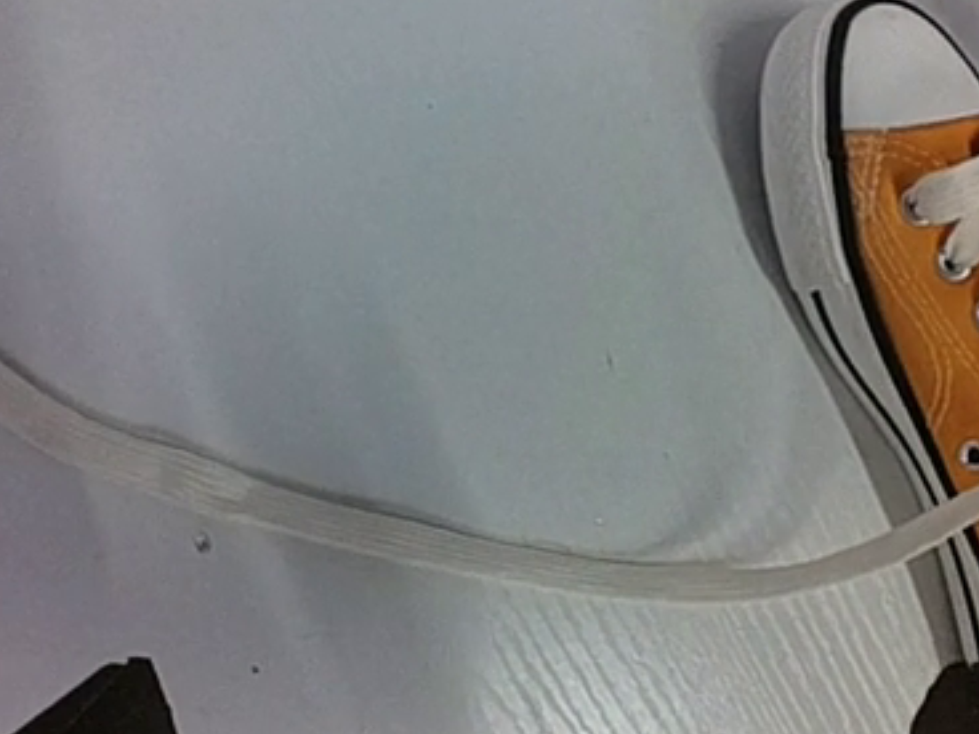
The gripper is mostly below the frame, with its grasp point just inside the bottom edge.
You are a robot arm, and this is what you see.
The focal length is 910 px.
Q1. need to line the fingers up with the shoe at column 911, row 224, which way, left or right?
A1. right

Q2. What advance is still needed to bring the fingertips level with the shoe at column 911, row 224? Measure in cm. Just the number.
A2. 13.5

